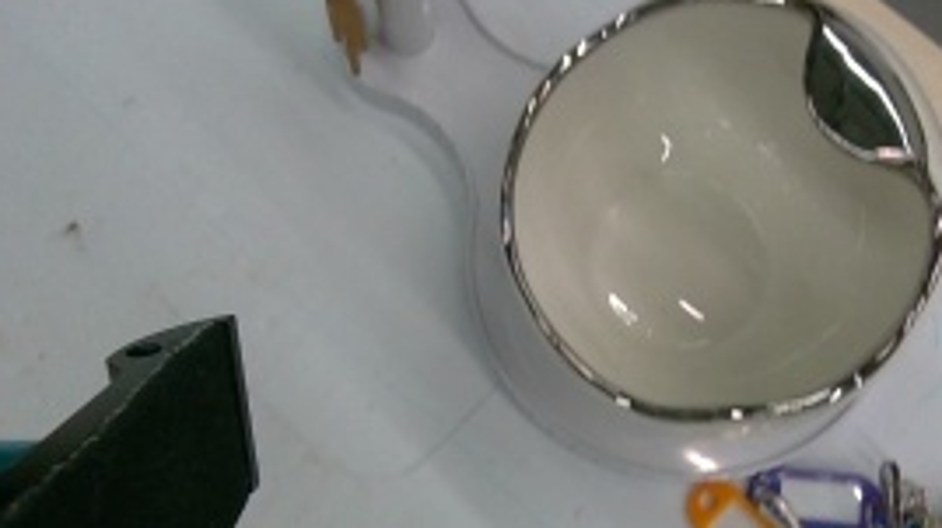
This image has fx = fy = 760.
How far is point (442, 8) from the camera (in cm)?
31.2
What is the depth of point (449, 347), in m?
0.295
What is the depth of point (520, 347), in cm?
28.3
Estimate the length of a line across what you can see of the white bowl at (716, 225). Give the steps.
Real size: about 12.2 cm
Opposite edges: (552, 73), (897, 341)
Apparent size = sqrt((897 - 552)^2 + (341 - 73)^2) = 437 px
